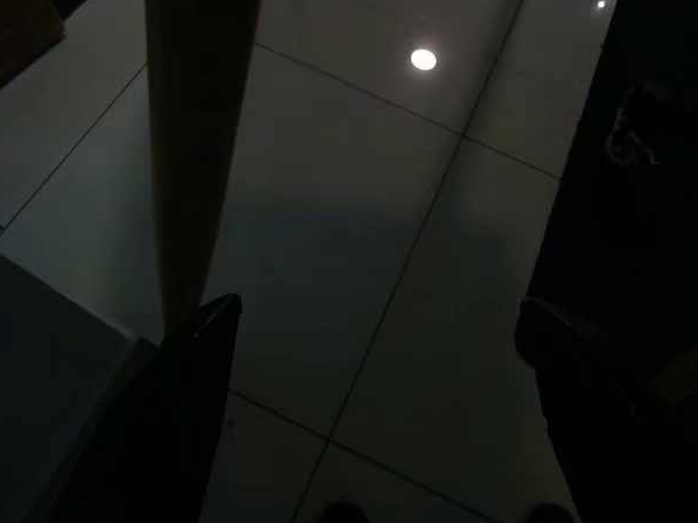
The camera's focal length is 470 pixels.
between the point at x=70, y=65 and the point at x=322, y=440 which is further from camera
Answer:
Of the point at x=70, y=65 and the point at x=322, y=440, the one farther from the camera is the point at x=70, y=65.
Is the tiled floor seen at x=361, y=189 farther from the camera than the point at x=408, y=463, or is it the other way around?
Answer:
Depth comparison of the tiled floor seen at x=361, y=189 and the point at x=408, y=463: the farther is the tiled floor seen at x=361, y=189.
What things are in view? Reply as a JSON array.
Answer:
["tiled floor", "light reflections", "dark gripper fingers", "brownish upright post", "grey flat surface", "dark area on the right"]
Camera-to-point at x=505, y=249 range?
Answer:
In camera coordinates, the point at x=505, y=249 has a depth of 83.0 centimetres.
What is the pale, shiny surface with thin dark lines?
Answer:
A tiled floor
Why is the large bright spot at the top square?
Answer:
The large bright spot near the top is actually round, not square.
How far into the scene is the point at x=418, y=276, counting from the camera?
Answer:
Looking through the camera, the point at x=418, y=276 is about 79.7 centimetres away.
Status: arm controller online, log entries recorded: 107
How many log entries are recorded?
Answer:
There are 107 log entries recorded.
